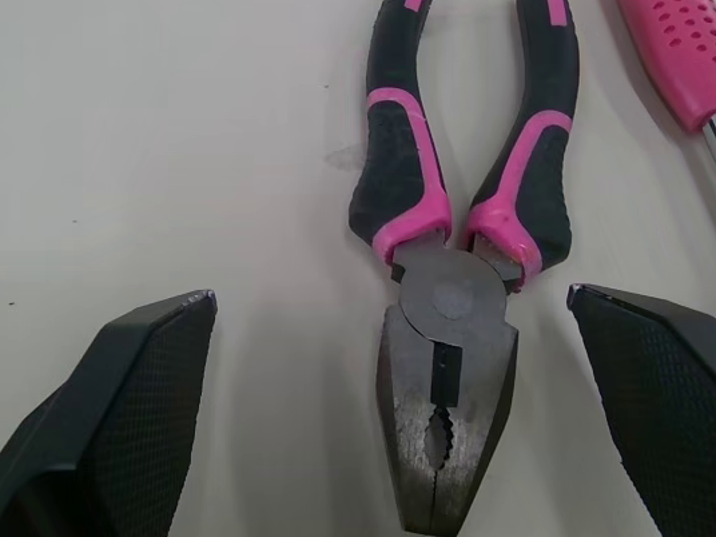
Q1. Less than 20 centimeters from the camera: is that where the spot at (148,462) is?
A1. yes

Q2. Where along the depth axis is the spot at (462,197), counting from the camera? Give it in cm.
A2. 12.9 centimeters

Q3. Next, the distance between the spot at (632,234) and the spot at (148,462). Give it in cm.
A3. 11.6 centimeters

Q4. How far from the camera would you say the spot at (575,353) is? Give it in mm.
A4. 112 millimeters

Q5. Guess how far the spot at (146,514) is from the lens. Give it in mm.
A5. 67 millimeters

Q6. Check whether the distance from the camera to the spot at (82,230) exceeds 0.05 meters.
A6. yes

